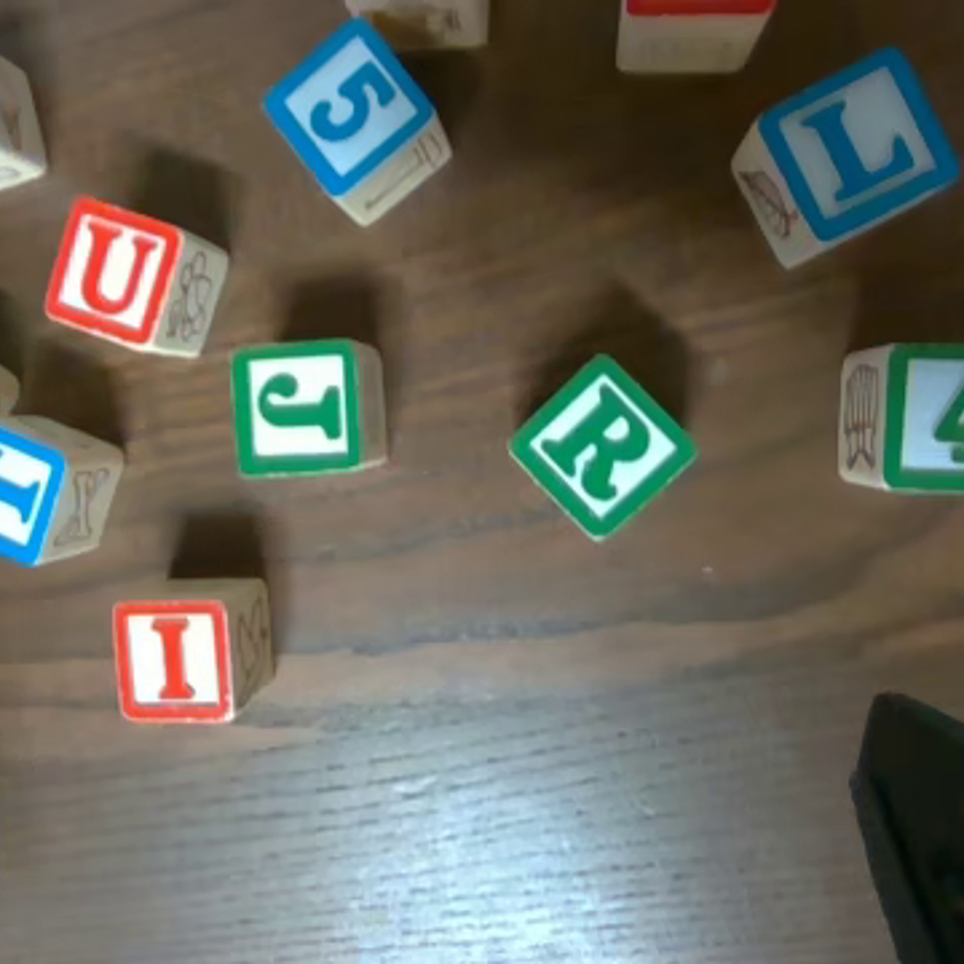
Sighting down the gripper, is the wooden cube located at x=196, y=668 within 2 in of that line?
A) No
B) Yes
A)
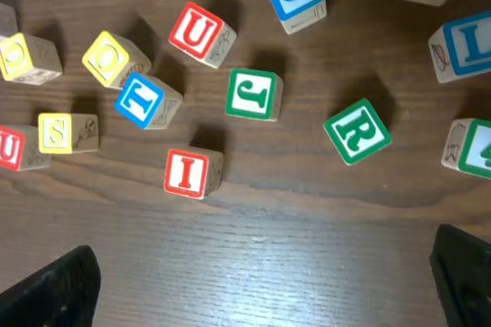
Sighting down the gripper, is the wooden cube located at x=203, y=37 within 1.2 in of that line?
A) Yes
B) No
B)
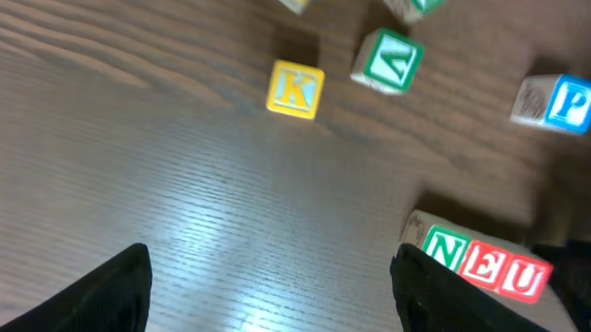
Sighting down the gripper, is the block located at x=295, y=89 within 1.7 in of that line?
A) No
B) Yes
B)
